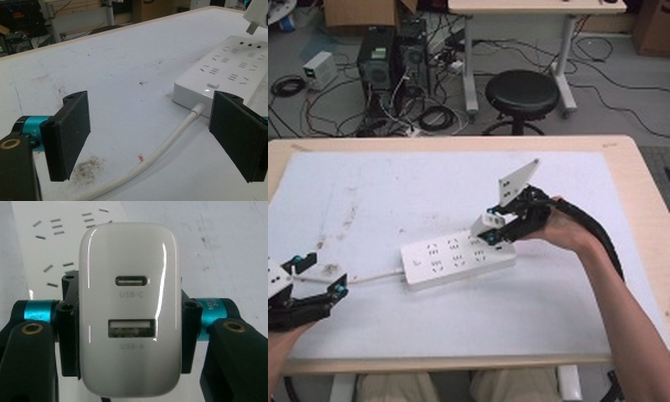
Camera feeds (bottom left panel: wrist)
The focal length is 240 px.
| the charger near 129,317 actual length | 5.7 cm |
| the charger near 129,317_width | 3.3 cm |
